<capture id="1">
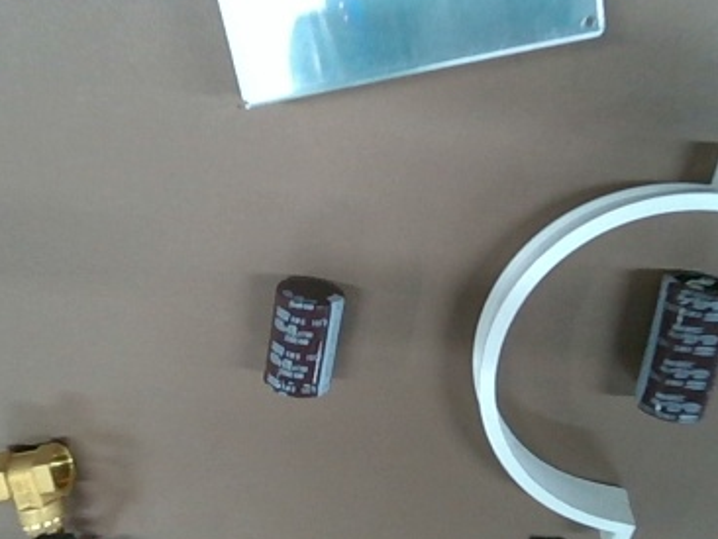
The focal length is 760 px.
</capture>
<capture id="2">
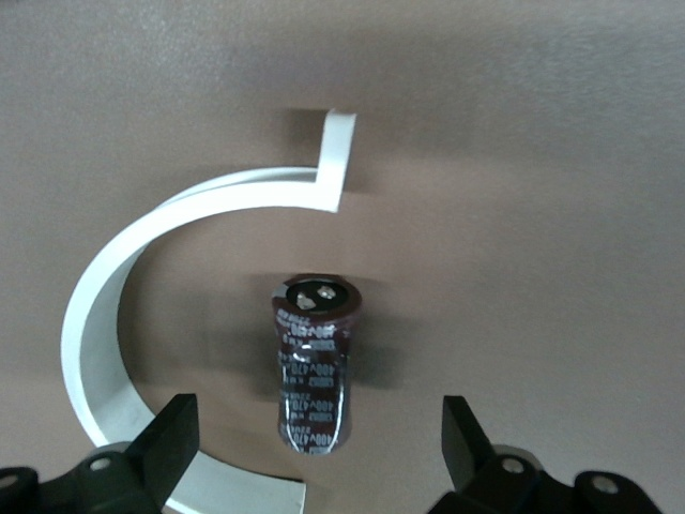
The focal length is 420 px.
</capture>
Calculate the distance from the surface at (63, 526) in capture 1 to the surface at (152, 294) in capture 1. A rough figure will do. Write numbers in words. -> One hundred forty-three millimetres
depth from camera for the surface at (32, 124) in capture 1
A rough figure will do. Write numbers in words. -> Three hundred eighteen millimetres
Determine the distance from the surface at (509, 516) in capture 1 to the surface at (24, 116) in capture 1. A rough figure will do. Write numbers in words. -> Two hundred ninety-six millimetres
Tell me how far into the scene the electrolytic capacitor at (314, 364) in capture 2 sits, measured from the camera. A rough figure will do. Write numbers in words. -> One hundred thirty-six millimetres
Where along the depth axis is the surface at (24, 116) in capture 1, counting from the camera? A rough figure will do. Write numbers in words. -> Three hundred seventeen millimetres
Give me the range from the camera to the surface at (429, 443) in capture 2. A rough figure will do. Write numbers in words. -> One hundred ninety-two millimetres
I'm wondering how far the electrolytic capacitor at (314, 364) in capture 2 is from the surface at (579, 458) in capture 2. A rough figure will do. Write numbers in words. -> One hundred forty-nine millimetres
